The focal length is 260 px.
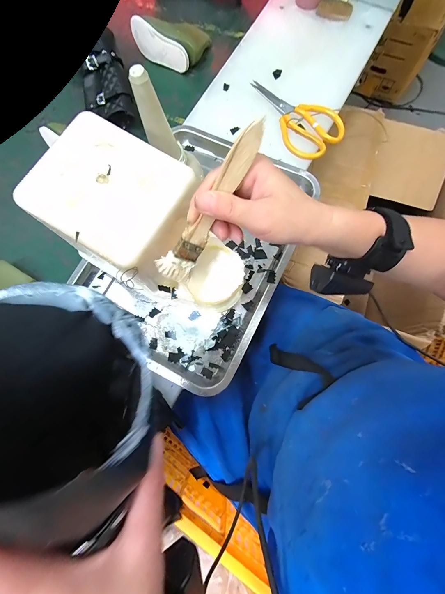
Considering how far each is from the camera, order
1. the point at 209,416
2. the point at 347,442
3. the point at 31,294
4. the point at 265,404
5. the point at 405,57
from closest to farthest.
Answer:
the point at 31,294 → the point at 347,442 → the point at 265,404 → the point at 209,416 → the point at 405,57

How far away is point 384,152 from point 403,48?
1093mm

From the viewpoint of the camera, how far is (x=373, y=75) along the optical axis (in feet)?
4.41

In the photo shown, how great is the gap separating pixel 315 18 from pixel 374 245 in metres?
0.59

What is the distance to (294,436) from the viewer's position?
270 mm

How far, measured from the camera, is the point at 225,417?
0.43m

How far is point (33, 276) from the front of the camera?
1.566 ft

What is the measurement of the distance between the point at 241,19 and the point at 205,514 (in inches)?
41.89

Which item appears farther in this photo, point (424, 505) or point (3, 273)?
point (3, 273)

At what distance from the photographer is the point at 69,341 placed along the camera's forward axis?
209 mm

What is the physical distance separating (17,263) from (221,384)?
45.0cm

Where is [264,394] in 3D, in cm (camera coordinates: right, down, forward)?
(6.4, 15.2, 40.1)

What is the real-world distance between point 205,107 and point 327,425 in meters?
0.56

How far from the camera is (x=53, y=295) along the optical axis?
0.552ft

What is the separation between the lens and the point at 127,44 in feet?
1.93

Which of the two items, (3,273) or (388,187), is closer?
(3,273)

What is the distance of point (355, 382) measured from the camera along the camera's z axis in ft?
0.88

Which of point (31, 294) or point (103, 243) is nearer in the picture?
point (31, 294)

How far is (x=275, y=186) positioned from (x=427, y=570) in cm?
22.9

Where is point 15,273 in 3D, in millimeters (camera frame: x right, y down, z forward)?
(-363, -41, 453)

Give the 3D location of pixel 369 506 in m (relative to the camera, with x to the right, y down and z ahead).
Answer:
(0.088, 0.125, 0.155)

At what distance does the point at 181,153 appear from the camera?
0.38 m

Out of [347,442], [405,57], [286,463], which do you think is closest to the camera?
[347,442]
